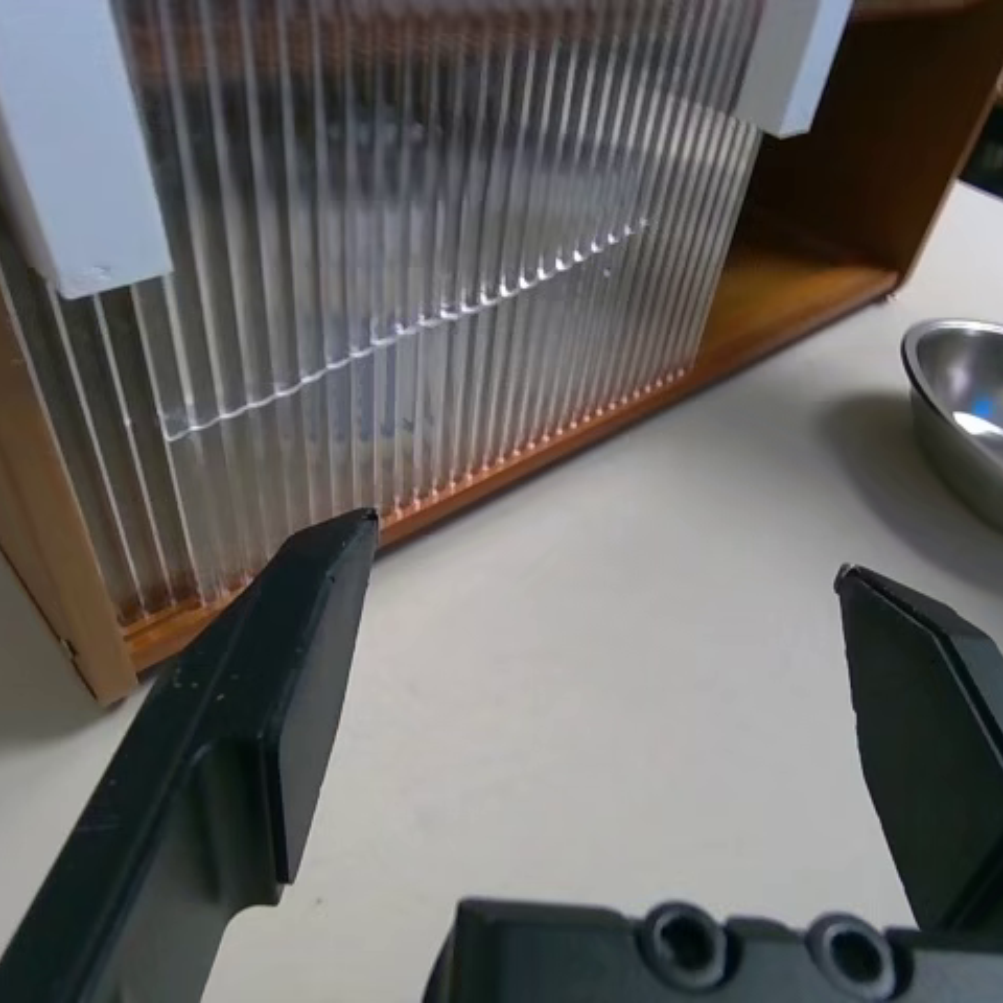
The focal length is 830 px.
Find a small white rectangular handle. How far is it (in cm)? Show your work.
Pixel: (797, 42)
Edges: (753, 51), (827, 72)
Size in the image = √((827 - 753)² + (72 - 51)²) = 77 px
Real size ≈ 2.5 cm
Distance = focal length × real size / size in the image = 830 × 2.5 / 77 = 26.9 cm
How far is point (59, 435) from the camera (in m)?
0.169
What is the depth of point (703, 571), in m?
0.298
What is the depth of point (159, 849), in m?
0.061
